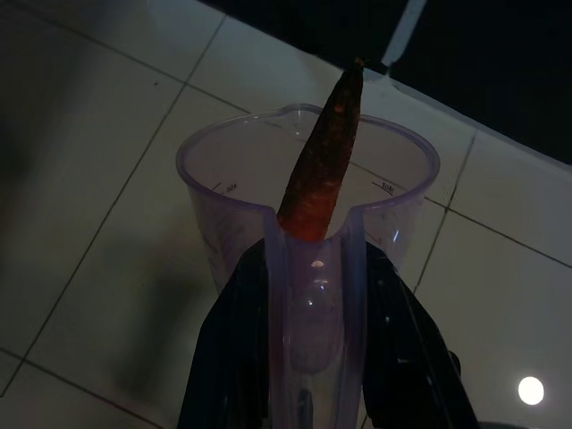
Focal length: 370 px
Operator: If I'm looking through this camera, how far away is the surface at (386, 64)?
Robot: 71.4 centimetres
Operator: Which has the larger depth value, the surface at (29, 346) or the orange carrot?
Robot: the surface at (29, 346)
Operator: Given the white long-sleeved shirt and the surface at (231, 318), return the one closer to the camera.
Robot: white long-sleeved shirt not visible
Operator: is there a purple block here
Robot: no
